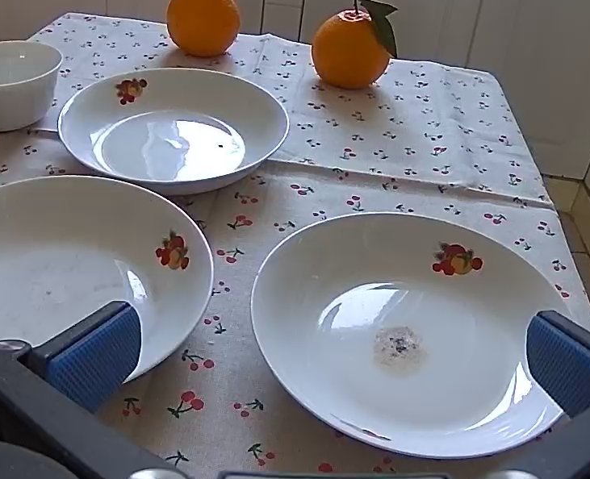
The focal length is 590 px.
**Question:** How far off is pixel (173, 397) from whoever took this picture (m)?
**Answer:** about 0.292 metres

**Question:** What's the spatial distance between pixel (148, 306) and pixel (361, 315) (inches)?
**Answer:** about 4.9 inches

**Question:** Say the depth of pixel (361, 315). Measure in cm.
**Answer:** about 35.4 centimetres

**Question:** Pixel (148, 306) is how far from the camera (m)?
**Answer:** about 0.337 metres

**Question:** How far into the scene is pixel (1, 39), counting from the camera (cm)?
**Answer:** about 135.7 centimetres

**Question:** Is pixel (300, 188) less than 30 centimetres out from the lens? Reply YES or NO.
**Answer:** NO

